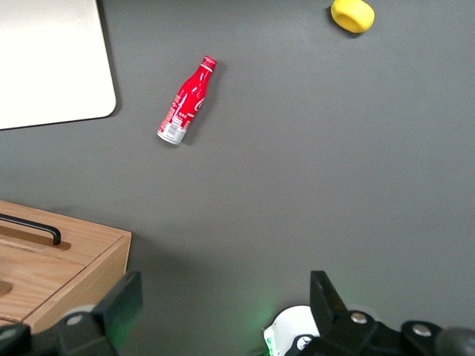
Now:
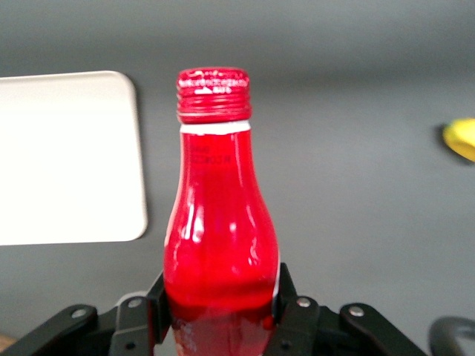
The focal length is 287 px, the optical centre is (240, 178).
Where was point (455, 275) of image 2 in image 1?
[349, 124]
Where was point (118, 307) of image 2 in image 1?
on the gripper
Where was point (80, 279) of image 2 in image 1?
[71, 151]
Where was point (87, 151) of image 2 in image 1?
[66, 47]
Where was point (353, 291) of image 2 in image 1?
[275, 142]
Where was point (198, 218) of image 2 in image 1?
moved
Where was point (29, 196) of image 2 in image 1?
[25, 88]
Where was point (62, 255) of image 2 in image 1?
[56, 133]
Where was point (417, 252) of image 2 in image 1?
[320, 108]
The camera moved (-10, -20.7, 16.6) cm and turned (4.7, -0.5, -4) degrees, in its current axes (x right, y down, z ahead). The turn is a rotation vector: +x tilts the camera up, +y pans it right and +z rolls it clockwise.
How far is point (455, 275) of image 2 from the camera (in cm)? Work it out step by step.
In image 1: (349, 124)
Lens distortion: small
Corrected for the turn = (349, 124) rotated by (-4.7, 0.5, 4) degrees = (353, 156)
Parallax in y = 156 - 275 = -119 px
Pixels from centre = 156 - 178 = -22 px
Depth = (focal length · move down - pixels from centre · move ahead) / parallax = (287 · (-20.7) - (-22) · 16.6) / (-119) = (-5940.9 - (-365.2)) / (-119) = -5575.7 / (-119) = 46.9 cm
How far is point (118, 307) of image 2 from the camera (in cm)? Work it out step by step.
In image 1: it moves with the camera, so can't triangulate
Depth ≈ 10.5 cm
